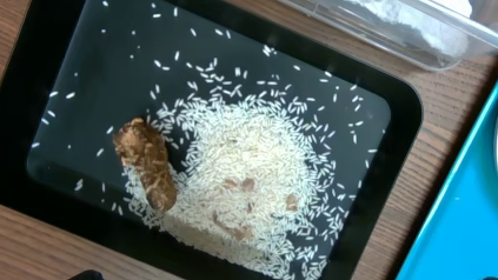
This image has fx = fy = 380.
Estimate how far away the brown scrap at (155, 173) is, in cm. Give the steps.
True span ≈ 6.5 cm
Endpoints: (126, 125), (174, 203)
Span in the image = √((174 − 126)² + (203 − 125)²) = 92 px
Depth = focal length × true span / span in the image = 380 × 6.5 / 92 = 26.8 cm
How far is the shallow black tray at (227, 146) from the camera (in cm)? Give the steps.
True span ≈ 27.4 cm
Endpoints: (11, 59), (381, 209)
Span in the image = √((381 − 11)² + (209 − 59)²) = 399 px
Depth = focal length × true span / span in the image = 380 × 27.4 / 399 = 26.1 cm
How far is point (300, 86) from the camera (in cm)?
29.1
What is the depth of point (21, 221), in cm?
29.9
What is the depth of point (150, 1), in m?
0.282
